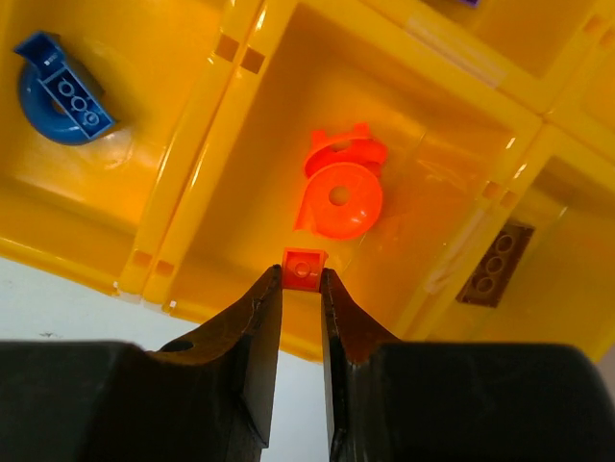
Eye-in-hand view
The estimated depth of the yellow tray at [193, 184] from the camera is 144 millimeters.
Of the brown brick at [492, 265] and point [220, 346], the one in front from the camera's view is point [220, 346].
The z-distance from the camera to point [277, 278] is 127 millimeters.
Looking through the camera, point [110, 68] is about 191 millimeters away.
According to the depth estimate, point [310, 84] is 205 millimeters from the camera.
